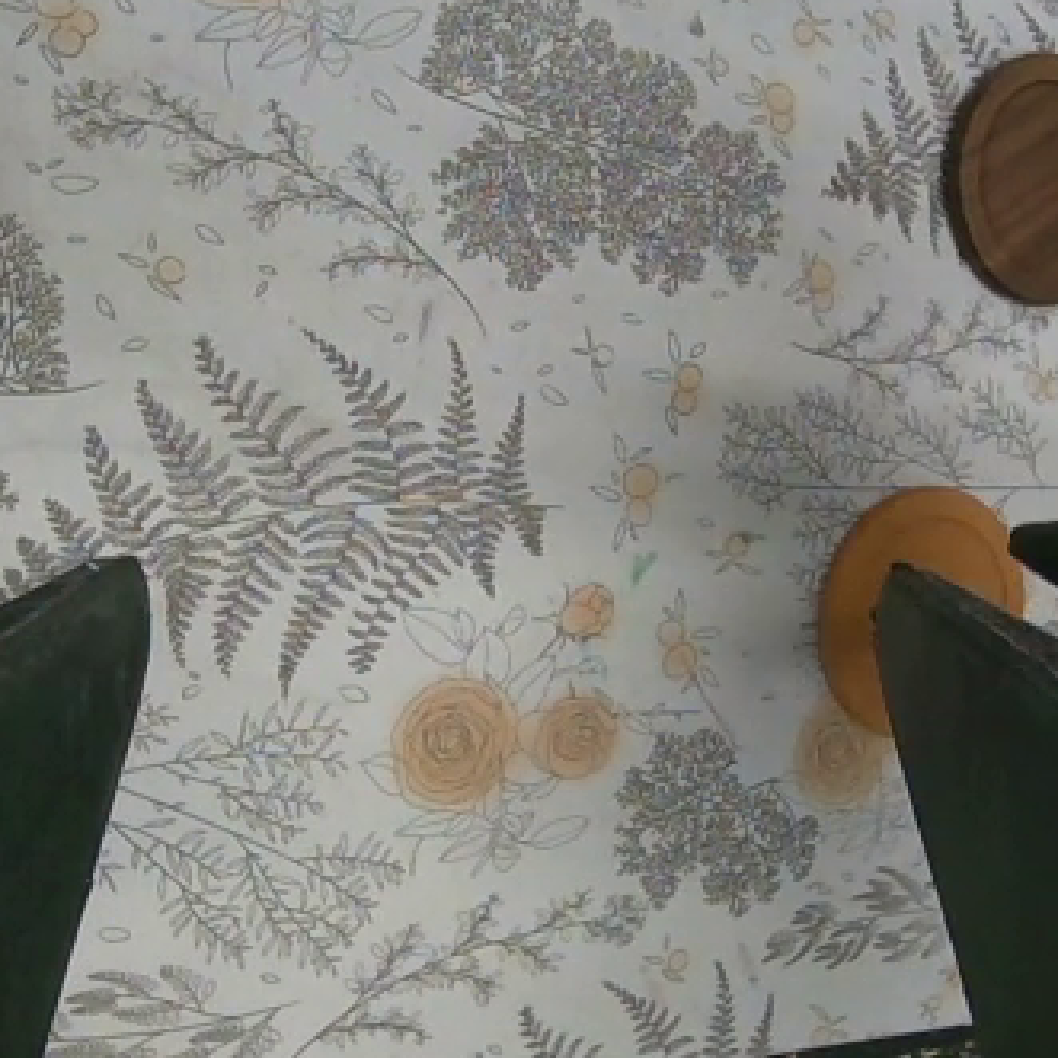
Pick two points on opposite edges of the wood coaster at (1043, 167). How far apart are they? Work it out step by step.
True size ≈ 8.8 cm
Edges: (1046, 55), (1046, 302)
Apparent size = 302 − 55 = 247 px
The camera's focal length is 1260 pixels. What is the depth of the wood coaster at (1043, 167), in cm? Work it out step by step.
Depth = focal length × true size ÷ apparent size = 1260 × 8.8 ÷ 247 = 44.9 cm
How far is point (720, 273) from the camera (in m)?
0.402
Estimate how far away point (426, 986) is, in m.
0.377
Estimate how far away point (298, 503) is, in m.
0.350
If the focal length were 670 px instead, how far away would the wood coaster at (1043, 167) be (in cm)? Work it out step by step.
Depth = focal length × true size ÷ apparent size = 670 × 8.8 ÷ 247 = 23.9 cm
